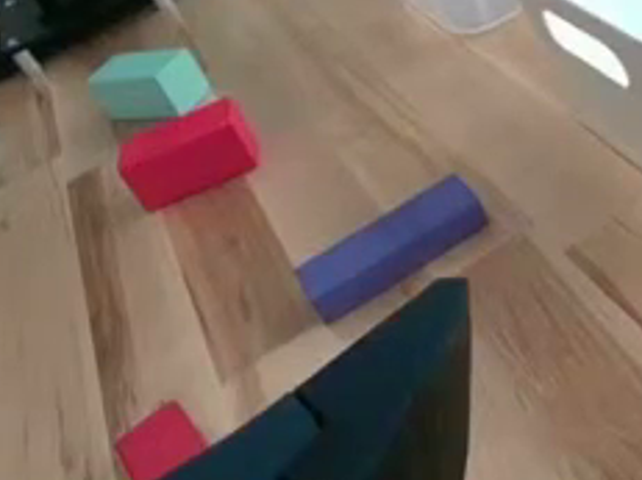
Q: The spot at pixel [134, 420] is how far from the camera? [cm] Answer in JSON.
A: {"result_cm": 36.7}
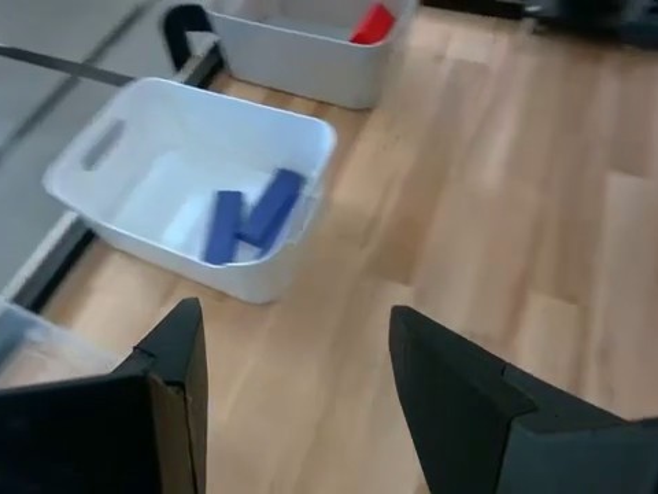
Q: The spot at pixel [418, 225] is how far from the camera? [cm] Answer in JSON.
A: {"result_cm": 39.0}
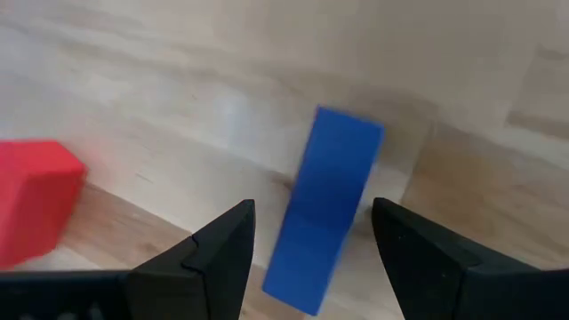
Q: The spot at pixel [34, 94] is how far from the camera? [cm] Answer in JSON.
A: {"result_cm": 16.1}
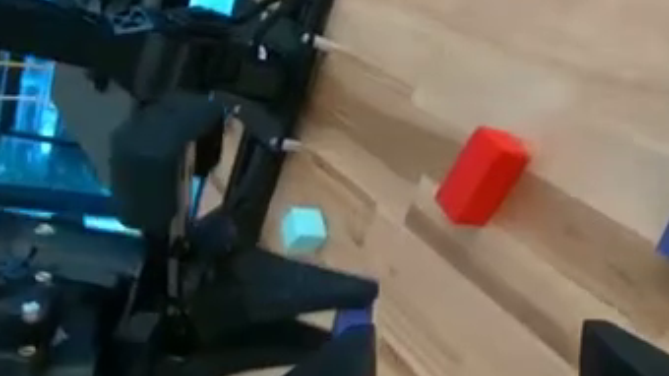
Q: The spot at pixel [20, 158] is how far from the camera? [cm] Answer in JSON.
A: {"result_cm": 335.5}
